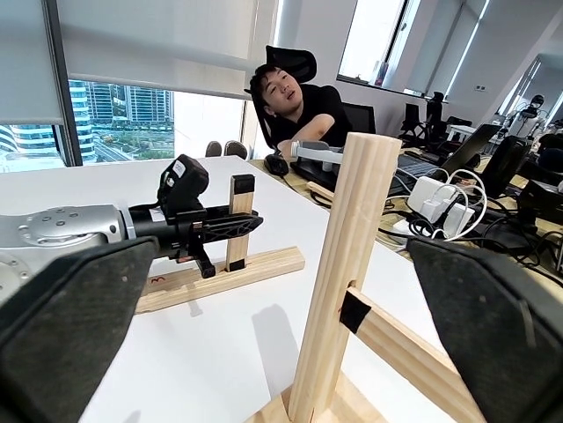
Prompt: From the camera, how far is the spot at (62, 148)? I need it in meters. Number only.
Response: 1.265

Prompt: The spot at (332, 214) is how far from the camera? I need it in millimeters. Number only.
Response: 163

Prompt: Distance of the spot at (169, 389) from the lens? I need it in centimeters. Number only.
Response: 22.7

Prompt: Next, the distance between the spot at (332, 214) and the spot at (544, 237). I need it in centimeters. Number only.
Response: 76.6

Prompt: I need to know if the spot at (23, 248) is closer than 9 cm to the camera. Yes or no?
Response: No.

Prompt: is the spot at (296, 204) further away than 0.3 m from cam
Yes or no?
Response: Yes.

